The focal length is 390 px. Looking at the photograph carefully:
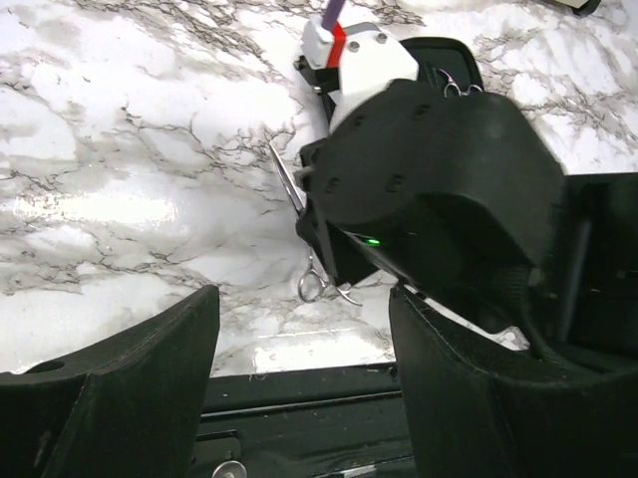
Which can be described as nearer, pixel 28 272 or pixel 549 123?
pixel 28 272

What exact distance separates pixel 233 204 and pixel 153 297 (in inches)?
4.02

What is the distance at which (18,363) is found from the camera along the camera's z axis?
0.907ft

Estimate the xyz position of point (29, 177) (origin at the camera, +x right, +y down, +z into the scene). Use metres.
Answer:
(-0.217, -0.049, 0.286)

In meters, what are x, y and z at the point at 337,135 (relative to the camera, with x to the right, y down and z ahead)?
(0.006, -0.041, 0.149)

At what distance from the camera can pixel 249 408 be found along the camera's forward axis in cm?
34.1

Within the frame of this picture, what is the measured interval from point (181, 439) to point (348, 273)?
0.172 meters

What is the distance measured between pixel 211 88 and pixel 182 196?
101 millimetres

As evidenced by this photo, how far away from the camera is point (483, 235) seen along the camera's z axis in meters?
0.122

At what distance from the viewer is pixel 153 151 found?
1.053 ft

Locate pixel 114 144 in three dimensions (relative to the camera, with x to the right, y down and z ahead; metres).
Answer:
(-0.166, -0.079, 0.310)

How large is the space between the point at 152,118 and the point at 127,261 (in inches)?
4.73

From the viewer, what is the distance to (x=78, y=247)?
29.6 cm

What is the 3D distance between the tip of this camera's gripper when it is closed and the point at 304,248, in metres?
0.220

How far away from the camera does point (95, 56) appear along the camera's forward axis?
0.308 m

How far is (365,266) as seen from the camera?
27.1cm

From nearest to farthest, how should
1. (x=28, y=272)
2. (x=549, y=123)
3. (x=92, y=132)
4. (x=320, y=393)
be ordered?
(x=28, y=272)
(x=92, y=132)
(x=320, y=393)
(x=549, y=123)

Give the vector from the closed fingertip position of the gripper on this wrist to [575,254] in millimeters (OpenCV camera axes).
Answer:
(106, -15, 3)

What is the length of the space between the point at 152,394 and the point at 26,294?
0.856 ft

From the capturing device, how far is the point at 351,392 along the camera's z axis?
38.0cm

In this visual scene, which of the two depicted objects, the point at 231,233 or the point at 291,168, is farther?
the point at 291,168

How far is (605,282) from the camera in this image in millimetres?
138

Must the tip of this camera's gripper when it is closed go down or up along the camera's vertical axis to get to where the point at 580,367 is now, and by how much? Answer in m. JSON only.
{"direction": "down", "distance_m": 0.024}

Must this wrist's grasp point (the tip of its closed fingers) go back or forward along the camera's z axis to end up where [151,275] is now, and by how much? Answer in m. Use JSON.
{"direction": "forward", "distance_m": 0.166}

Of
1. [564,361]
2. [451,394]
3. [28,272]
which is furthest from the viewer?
[28,272]

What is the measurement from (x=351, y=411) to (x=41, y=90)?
37.9 centimetres

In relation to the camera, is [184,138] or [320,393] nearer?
[184,138]
